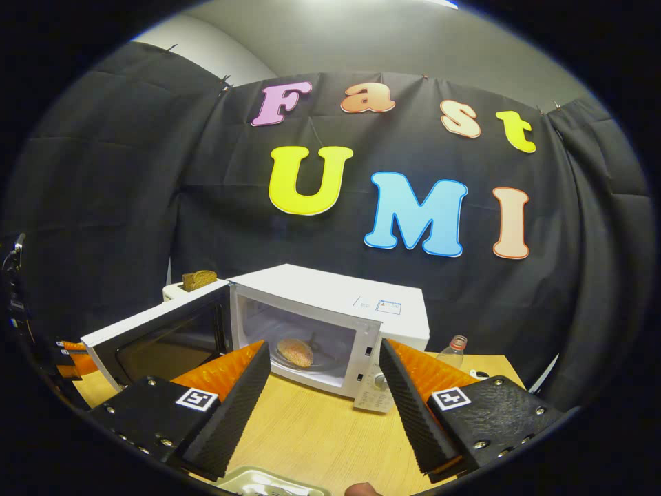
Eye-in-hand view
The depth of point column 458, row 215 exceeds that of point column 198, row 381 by 63 cm.
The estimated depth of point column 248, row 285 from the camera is 44 cm.
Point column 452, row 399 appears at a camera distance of 6 cm.
